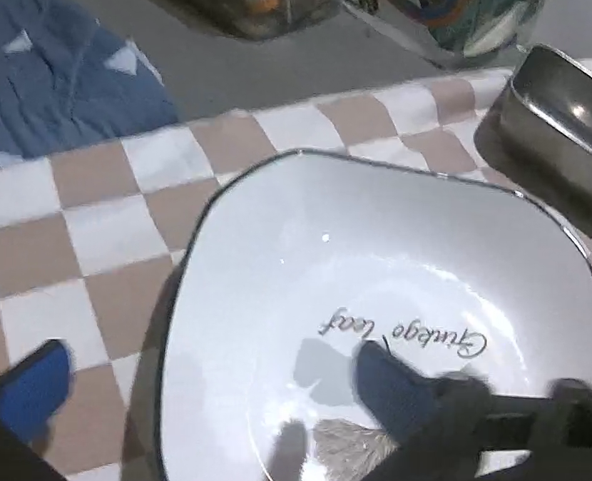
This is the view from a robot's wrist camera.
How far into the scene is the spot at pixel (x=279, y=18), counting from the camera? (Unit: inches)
Somewhere near 27.2 in.
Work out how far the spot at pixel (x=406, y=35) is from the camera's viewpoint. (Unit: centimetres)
It's roughly 77.1 cm from the lens.
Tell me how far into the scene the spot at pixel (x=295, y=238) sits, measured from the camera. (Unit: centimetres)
Maybe 22.1 cm.
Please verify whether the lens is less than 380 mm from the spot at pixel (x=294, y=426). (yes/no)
Yes.
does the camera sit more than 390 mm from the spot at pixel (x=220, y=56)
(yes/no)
Yes.
